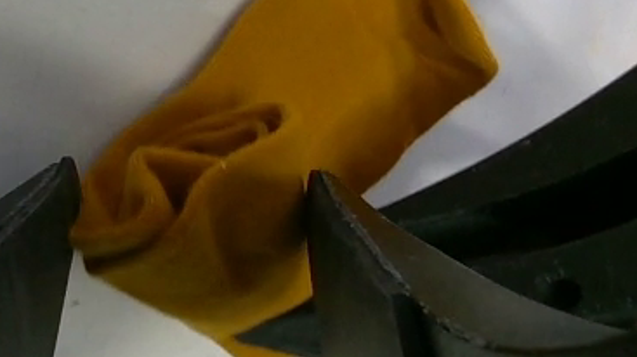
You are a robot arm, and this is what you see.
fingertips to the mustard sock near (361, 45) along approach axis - 0.051 metres
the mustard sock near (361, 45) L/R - Right
